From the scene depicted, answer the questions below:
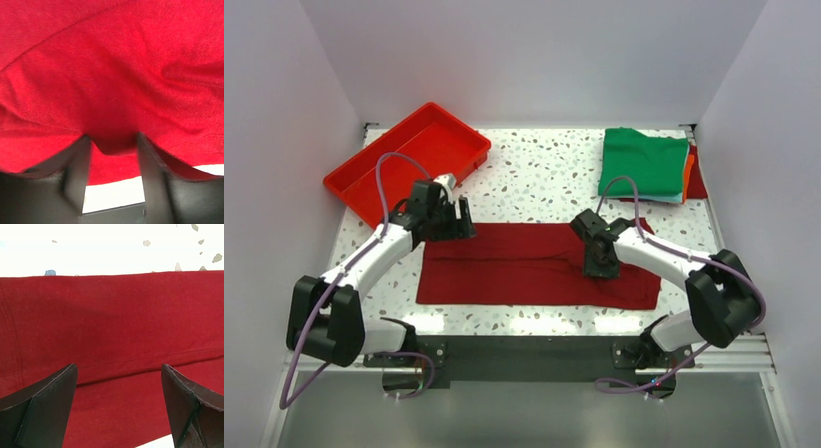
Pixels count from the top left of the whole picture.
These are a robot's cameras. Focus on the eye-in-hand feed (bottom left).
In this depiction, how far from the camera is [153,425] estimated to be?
10.59 inches

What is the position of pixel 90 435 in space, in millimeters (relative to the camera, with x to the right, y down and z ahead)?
(-28, 132, 241)

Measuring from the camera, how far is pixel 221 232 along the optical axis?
0.763 feet

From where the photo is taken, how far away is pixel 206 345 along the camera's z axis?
0.845 ft

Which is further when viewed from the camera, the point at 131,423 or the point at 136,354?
the point at 131,423

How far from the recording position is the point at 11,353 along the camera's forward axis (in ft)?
0.648

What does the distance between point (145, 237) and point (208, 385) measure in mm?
241

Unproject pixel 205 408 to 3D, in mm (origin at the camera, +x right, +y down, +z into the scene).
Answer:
(35, 27, 65)

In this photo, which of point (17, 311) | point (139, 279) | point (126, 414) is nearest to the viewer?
point (17, 311)

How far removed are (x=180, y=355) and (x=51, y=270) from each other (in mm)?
195

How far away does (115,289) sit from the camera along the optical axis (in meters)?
0.210

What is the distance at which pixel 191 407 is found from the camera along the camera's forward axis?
0.255 feet

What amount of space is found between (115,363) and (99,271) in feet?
0.359

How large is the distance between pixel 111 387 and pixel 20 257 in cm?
17.4

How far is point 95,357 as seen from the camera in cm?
21.8

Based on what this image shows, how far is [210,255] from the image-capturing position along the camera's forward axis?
0.772 feet

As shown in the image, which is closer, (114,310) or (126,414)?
(114,310)

